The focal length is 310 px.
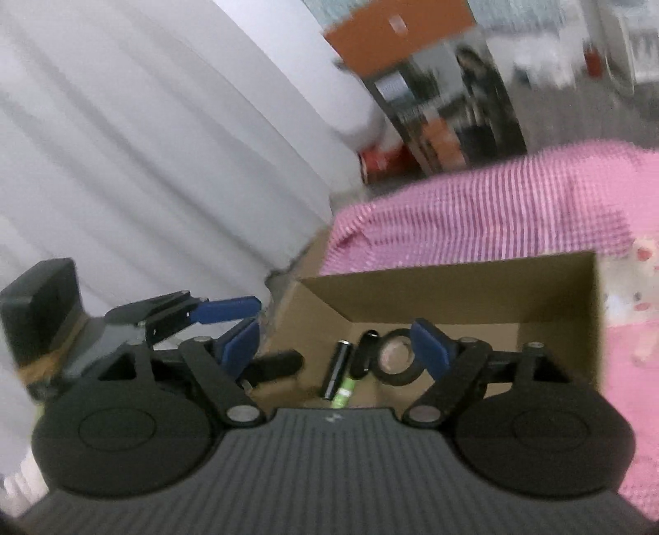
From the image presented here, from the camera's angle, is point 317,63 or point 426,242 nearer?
point 426,242

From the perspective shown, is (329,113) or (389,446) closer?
(389,446)

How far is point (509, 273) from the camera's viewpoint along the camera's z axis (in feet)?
0.75

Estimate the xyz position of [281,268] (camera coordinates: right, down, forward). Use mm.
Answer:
(-263, 68, 1476)

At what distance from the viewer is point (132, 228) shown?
0.99 m

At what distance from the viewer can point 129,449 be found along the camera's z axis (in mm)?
38

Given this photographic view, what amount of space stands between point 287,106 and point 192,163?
0.50m

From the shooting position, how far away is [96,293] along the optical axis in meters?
0.86

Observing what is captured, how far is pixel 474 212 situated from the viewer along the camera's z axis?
383 mm

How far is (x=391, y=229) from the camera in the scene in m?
0.46

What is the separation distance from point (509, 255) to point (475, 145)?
85.3cm

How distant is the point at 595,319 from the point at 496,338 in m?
0.14

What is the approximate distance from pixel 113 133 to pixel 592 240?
139.3cm

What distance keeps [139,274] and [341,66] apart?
1.06m

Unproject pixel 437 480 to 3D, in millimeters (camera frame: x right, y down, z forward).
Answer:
(17, 38, 39)

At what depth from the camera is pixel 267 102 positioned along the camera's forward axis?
1.29 metres

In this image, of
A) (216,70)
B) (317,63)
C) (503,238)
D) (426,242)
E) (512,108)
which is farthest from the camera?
(317,63)

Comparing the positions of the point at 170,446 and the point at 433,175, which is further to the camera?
the point at 433,175

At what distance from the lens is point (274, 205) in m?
1.40

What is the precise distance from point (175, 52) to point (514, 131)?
1.42m

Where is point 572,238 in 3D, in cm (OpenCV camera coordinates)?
(27.3, -1.7, 27.7)

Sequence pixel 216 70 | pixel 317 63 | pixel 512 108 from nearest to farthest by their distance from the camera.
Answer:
pixel 512 108, pixel 216 70, pixel 317 63

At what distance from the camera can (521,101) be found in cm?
112.8
